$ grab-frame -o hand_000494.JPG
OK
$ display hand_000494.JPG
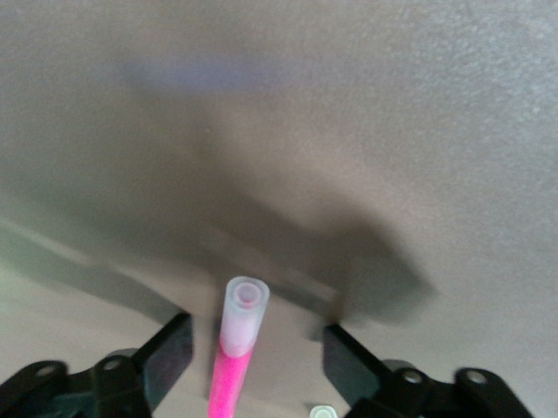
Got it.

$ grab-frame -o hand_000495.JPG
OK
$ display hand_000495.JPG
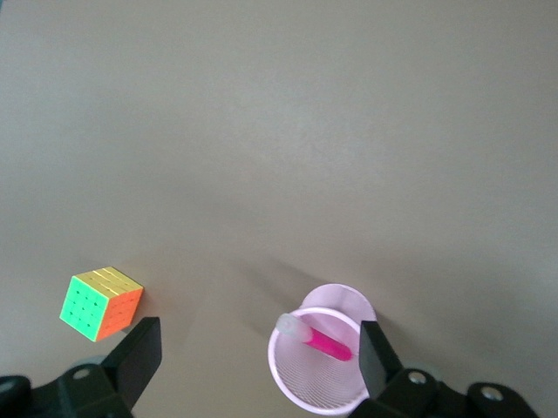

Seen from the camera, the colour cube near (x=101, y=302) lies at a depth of 389mm.
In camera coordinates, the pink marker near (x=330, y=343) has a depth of 314mm.
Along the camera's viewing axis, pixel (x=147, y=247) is 436mm out.
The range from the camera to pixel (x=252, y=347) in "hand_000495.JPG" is 396mm.
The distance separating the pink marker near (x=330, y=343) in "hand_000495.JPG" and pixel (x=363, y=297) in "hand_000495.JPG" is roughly 65mm.
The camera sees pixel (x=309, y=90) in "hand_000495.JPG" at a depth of 364mm.
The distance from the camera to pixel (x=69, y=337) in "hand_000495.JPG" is 483mm.
